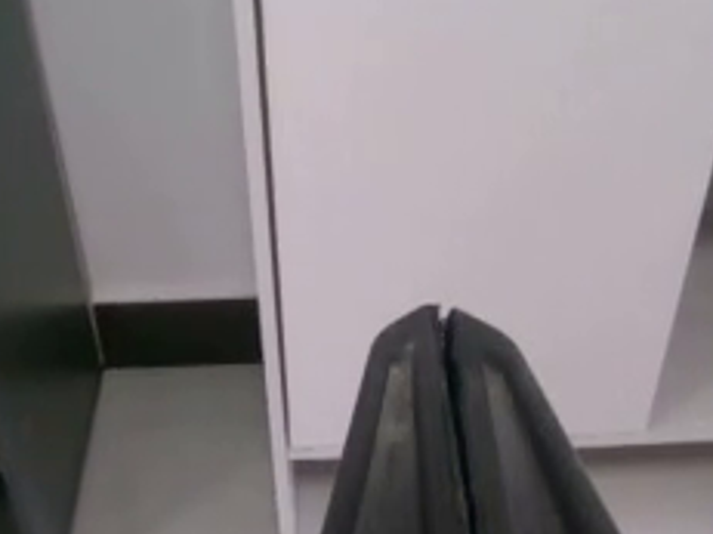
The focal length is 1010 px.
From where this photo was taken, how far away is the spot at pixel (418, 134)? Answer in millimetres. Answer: 582 millimeters
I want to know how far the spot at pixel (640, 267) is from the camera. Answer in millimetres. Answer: 651 millimeters
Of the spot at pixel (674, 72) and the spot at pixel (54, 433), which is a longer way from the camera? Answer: The spot at pixel (54, 433)
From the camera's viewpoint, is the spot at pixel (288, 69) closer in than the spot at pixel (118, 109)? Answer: Yes
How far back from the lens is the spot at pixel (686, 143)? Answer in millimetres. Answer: 601 millimeters
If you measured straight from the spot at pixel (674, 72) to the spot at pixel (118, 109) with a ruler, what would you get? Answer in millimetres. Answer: 492 millimeters
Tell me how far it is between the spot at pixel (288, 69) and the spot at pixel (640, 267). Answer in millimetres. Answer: 258 millimeters
